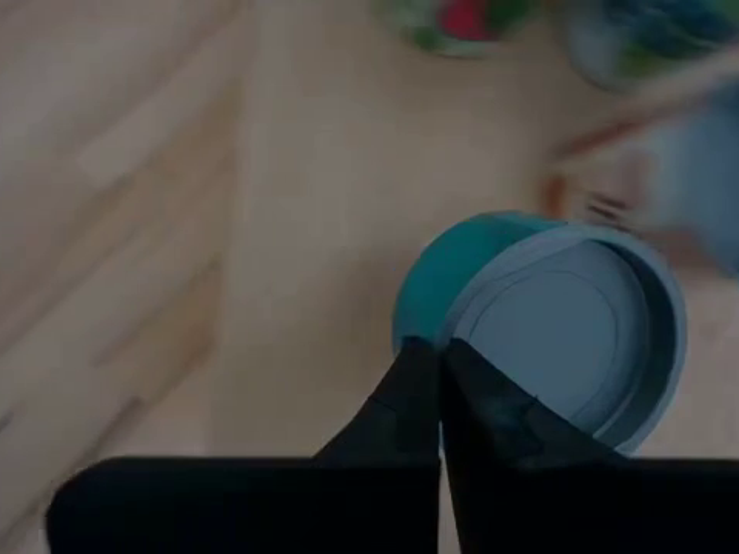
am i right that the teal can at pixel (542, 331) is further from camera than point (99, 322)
no

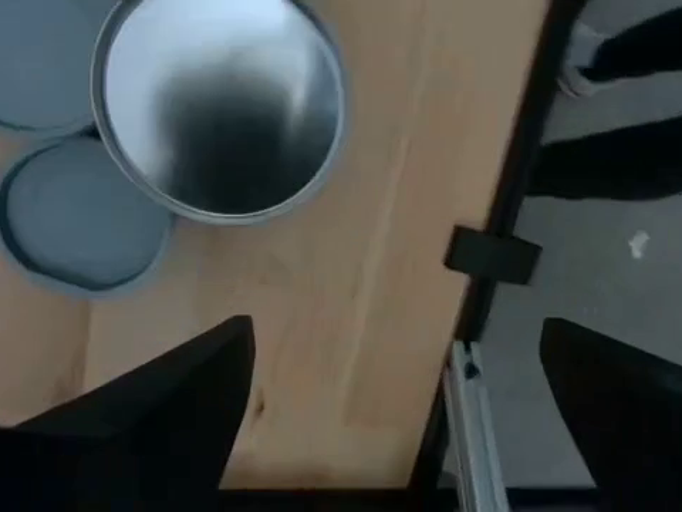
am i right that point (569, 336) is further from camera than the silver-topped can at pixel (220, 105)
no

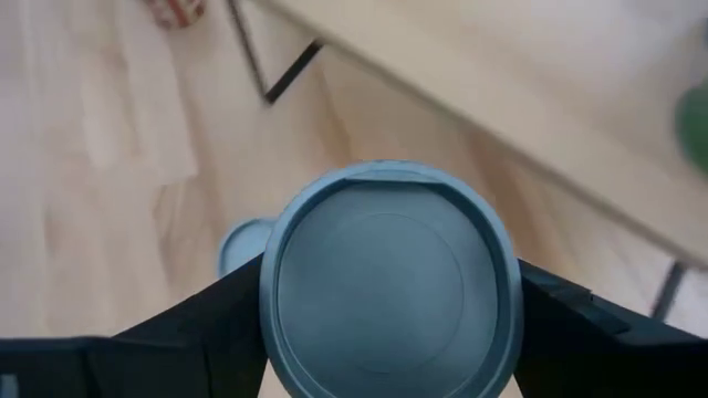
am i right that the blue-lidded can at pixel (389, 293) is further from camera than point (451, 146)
no

